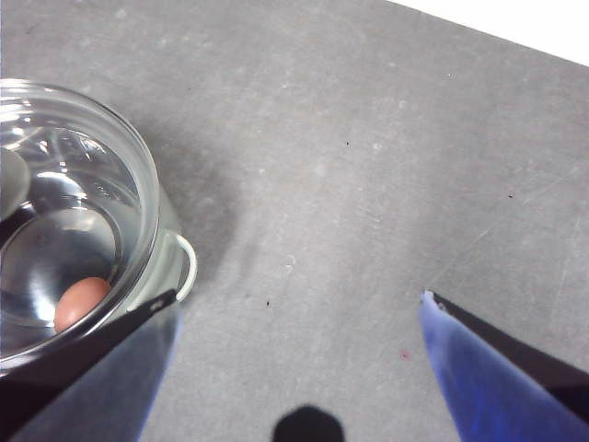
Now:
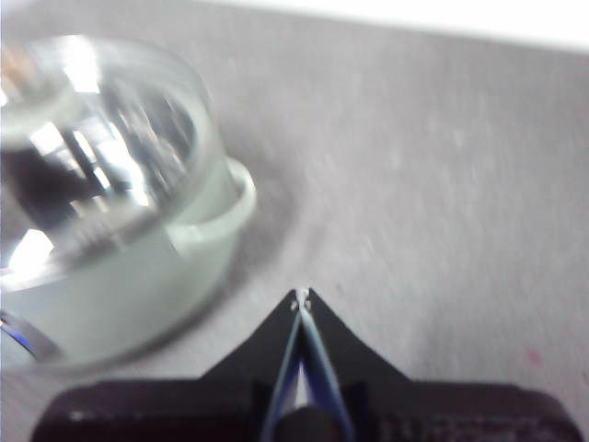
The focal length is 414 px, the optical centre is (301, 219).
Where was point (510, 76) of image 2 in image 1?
[430, 78]
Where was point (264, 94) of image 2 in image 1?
[199, 88]
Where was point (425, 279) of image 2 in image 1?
[335, 294]
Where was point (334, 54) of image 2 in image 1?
[269, 37]
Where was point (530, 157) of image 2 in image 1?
[431, 173]
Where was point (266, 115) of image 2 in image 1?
[202, 116]
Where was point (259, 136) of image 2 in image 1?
[197, 143]
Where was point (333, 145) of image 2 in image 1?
[266, 156]
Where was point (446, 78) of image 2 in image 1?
[373, 77]
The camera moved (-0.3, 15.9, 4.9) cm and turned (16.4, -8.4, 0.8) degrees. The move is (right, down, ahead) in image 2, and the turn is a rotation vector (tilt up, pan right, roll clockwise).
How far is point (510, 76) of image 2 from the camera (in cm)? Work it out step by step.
Match in image 1: (430, 78)
Lens distortion: small
Corrected for the turn = (430, 78) rotated by (-16.4, 8.4, -0.8) degrees = (490, 195)
Shift in y = 195 - 76 = 119 px
Pixels from centre = 195 - 219 = -24 px
Depth = (focal length * move down - pixels from centre * move ahead) / shift = (414 * 15.9 - (-24) * 4.9) / 119 = (6582.6 - (-117.6)) / 119 = 6700.2 / 119 = 56.3 cm
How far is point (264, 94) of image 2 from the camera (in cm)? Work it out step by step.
Match in image 1: (199, 88)
Lens distortion: small
Corrected for the turn = (199, 88) rotated by (-16.4, 8.4, -0.8) degrees = (264, 213)
Shift in y = 213 - 94 = 119 px
Pixels from centre = 213 - 219 = -6 px
Depth = (focal length * move down - pixels from centre * move ahead) / shift = (414 * 15.9 - (-6) * 4.9) / 119 = (6582.6 - (-29.4)) / 119 = 6612 / 119 = 55.6 cm
